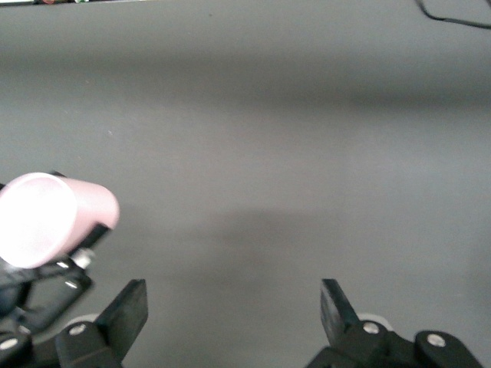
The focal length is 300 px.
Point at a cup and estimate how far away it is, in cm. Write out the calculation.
Pixel: (54, 218)
Endpoints: (59, 176), (59, 256)
Size in the image = 256 − 176 = 80 px
Actual size ≈ 6.9 cm
Distance from the camera = focal length × actual size ÷ size in the image = 300 × 6.9 ÷ 80 = 25.9 cm
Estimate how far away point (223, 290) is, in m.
0.560
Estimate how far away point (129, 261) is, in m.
0.585
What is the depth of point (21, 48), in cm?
58.9
